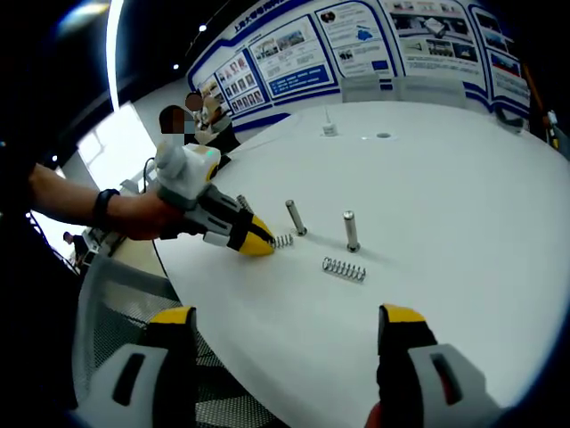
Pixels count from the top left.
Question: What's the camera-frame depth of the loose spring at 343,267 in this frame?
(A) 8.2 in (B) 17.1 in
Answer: (A) 8.2 in

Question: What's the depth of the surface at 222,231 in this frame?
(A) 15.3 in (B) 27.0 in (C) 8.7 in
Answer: (C) 8.7 in

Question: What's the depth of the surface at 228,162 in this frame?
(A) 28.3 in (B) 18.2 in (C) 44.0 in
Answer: (A) 28.3 in

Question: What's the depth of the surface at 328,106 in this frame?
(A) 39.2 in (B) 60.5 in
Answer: (A) 39.2 in

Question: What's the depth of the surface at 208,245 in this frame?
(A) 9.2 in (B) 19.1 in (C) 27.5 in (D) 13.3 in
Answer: (D) 13.3 in

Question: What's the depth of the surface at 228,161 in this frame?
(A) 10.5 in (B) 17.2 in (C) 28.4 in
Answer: (C) 28.4 in

